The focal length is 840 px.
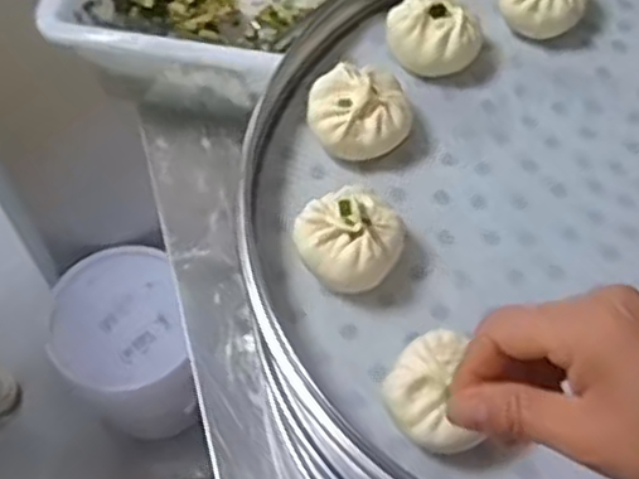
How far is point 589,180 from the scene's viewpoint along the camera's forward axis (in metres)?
0.578

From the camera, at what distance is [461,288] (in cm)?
52.9

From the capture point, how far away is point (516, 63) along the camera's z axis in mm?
638

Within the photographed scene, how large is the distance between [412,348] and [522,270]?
109mm

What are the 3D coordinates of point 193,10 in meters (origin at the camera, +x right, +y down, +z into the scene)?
(-0.125, -0.226, 0.860)

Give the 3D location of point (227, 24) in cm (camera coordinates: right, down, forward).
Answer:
(-9.0, -20.9, 84.4)

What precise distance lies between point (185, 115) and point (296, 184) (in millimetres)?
268

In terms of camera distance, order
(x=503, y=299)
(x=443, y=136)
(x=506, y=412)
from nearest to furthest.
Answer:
1. (x=506, y=412)
2. (x=503, y=299)
3. (x=443, y=136)

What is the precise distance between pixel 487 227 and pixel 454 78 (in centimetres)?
13.0

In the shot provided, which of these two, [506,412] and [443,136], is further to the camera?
[443,136]

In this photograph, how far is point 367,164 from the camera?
58.1cm

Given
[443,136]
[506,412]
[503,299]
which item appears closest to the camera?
[506,412]

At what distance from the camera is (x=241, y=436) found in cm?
64.6

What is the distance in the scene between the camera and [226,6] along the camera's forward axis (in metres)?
0.849

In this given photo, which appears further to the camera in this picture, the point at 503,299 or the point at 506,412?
the point at 503,299

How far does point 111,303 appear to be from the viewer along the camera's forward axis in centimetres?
130.0

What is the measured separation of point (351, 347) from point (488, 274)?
0.101 meters

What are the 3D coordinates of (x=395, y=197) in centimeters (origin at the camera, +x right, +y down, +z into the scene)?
(5.2, -2.8, 57.1)

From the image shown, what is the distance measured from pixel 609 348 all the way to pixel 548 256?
24.3 centimetres

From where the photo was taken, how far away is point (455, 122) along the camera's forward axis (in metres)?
0.603

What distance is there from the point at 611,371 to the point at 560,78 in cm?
37.1

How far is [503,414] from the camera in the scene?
1.086 feet
